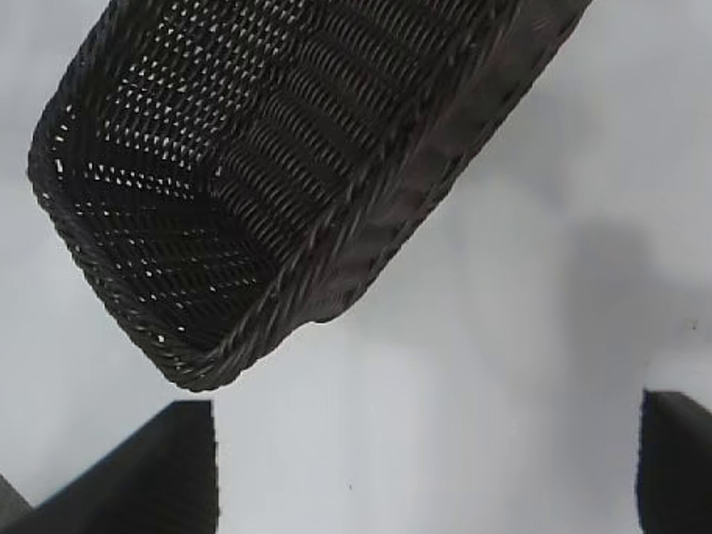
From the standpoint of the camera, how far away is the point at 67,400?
1.641 feet

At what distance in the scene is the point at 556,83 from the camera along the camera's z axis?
1.222 feet

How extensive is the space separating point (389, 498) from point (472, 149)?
166mm

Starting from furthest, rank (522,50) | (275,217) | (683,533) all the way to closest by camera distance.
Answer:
(275,217) → (522,50) → (683,533)

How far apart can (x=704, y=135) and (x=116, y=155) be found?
0.933 ft

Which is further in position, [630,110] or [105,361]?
[105,361]

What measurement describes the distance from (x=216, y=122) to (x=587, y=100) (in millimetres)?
197

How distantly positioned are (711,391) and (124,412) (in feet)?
1.051

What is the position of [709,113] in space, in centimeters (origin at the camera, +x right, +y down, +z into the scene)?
(15.1, -6.6, 33.2)

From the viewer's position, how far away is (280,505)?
402mm

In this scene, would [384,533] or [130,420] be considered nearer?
[384,533]

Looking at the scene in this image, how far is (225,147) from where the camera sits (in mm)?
444

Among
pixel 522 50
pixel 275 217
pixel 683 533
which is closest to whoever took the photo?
pixel 683 533

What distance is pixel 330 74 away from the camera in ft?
1.370

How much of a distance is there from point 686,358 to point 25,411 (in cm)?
39.4

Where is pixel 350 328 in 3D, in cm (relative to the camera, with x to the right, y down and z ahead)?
(-0.3, 3.1, 40.3)

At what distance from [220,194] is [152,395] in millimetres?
123

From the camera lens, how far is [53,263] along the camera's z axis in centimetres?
53.7

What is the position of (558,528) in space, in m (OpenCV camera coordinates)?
(0.083, 0.107, 0.327)

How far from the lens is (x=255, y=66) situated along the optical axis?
1.415 feet

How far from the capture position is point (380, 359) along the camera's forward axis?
15.34 inches

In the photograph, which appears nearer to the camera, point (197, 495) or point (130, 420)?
point (197, 495)

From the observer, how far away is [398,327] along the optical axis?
1.274 feet
